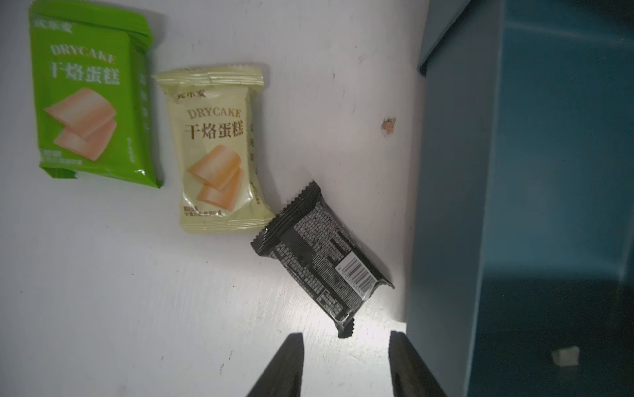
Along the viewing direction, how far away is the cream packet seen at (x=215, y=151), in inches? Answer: The depth is 5in.
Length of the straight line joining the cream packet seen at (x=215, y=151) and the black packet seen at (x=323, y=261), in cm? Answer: The distance is about 9cm.
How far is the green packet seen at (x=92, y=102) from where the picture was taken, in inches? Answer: 5in.
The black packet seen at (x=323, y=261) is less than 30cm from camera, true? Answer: Yes.
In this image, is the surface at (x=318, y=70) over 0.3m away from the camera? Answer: No.
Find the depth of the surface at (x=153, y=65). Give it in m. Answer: Estimated at 0.13m.
